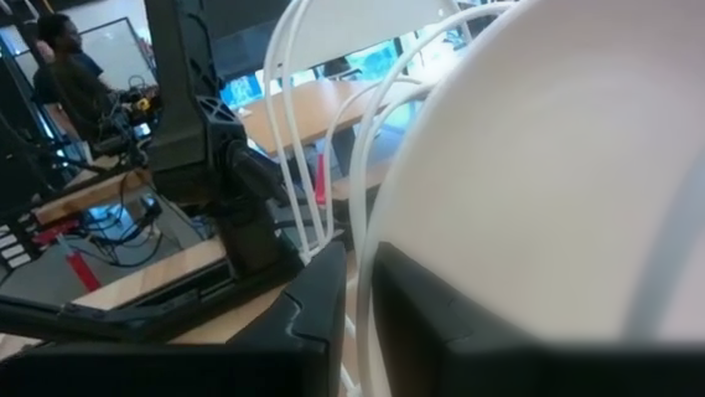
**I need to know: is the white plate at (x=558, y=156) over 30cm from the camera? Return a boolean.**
False

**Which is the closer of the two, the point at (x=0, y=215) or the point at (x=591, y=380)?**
The point at (x=591, y=380)

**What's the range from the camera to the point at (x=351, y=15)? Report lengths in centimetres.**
Approximately 30.2cm

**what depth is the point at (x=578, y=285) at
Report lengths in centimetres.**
Approximately 16.6cm

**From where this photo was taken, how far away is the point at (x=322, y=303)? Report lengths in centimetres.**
Approximately 7.0cm

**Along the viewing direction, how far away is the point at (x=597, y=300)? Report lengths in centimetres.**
Approximately 16.9cm

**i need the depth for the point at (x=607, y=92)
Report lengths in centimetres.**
Approximately 15.7cm

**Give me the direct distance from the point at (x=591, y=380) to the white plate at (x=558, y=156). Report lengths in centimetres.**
Approximately 13.8cm

